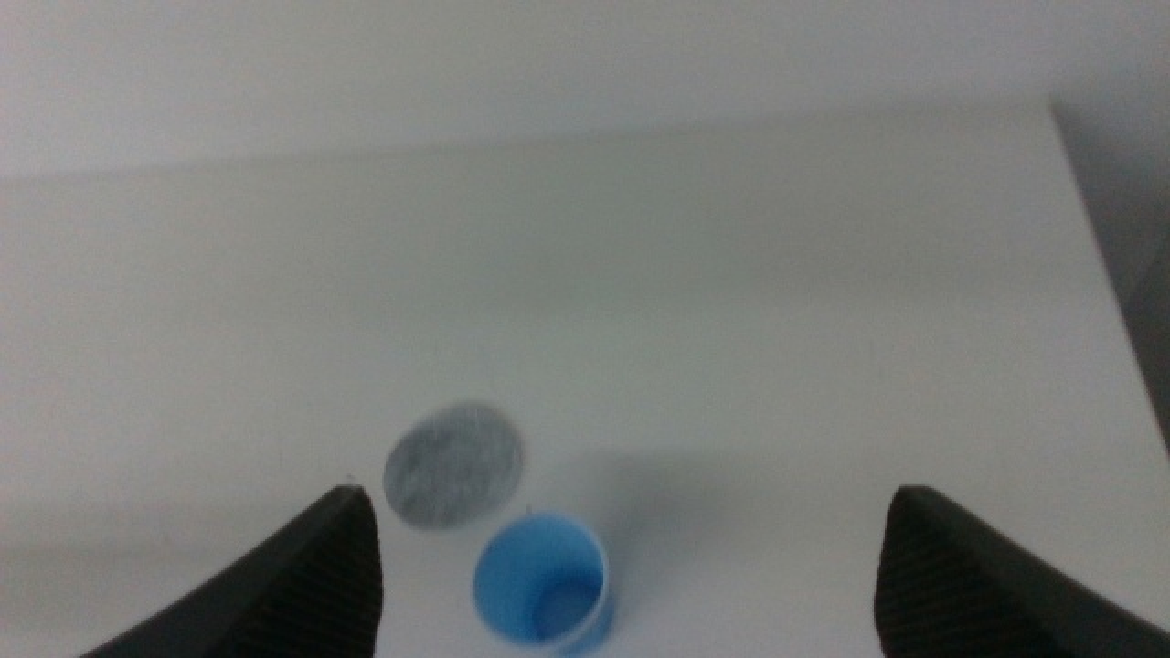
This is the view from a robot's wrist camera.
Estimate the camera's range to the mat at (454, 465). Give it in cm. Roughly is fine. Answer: 54 cm
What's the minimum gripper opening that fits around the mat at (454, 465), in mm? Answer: 94 mm
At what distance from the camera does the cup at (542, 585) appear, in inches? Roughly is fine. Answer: 18 in
